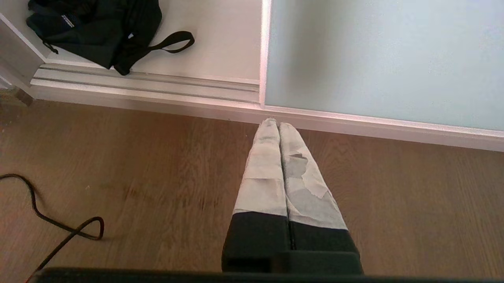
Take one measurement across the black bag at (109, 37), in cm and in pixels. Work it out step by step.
Physical size: about 43.9 cm
Opposite edges: (40, 37), (193, 37)
Size in pixels = 193 - 40 = 153 px
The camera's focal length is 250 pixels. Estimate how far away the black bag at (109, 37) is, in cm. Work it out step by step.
Depth = focal length * physical size / size in pixels = 250 * 43.9 / 153 = 71.7 cm
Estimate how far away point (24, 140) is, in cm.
75.3
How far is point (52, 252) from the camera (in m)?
0.62
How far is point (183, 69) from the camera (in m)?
0.78
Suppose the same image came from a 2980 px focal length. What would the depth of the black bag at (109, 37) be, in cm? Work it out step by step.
Depth = focal length * physical size / size in pixels = 2980 * 43.9 / 153 = 855.0 cm
